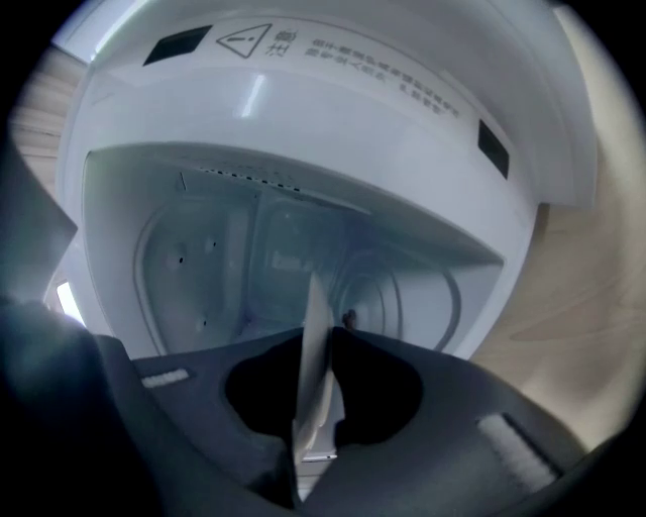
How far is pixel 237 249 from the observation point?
23.1 centimetres

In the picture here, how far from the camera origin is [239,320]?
0.849 ft

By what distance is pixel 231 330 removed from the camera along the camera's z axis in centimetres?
23.4

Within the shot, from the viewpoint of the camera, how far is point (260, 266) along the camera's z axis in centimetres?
28.7
